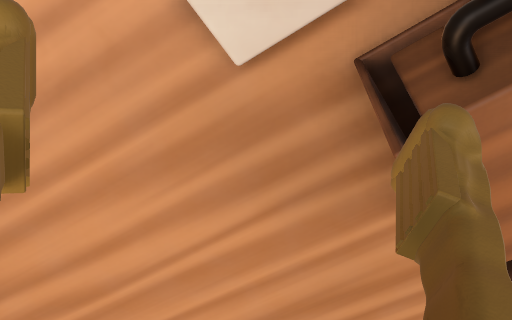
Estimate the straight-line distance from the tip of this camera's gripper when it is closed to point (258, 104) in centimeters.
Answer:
19.3

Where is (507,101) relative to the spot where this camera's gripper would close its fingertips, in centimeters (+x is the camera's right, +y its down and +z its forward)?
(12.4, -1.1, 9.7)

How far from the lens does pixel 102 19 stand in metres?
0.29

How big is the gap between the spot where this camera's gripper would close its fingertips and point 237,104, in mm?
192

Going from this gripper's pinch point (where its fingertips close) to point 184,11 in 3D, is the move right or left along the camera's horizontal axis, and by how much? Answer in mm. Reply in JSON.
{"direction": "left", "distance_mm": 36}

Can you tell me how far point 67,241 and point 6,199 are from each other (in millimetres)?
59

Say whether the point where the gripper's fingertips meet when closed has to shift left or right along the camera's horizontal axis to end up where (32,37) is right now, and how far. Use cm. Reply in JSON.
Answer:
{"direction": "left", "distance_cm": 4.6}

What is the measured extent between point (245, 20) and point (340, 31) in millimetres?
60

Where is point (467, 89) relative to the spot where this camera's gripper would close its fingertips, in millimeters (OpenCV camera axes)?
(110, -18, 108)

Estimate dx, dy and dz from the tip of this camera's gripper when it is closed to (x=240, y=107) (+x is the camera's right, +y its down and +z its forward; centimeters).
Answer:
(-0.5, -1.8, 19.3)

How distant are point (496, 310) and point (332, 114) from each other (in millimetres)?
254

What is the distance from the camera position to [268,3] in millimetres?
272

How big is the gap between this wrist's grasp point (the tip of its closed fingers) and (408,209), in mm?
54

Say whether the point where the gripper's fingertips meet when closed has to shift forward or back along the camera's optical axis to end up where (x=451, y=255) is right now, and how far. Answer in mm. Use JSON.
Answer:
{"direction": "back", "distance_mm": 33}

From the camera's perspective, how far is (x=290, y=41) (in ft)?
0.98

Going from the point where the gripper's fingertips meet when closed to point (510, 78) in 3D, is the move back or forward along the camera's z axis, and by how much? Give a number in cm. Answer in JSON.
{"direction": "forward", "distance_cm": 9.6}

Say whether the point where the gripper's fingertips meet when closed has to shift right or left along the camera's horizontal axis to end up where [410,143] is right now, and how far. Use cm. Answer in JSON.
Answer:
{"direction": "right", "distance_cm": 4.9}

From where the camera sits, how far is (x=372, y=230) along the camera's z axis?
0.41 meters

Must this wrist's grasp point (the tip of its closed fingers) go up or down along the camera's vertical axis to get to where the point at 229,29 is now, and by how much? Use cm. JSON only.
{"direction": "up", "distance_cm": 5.8}

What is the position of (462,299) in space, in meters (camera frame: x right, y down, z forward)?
(0.037, 0.025, 0.089)
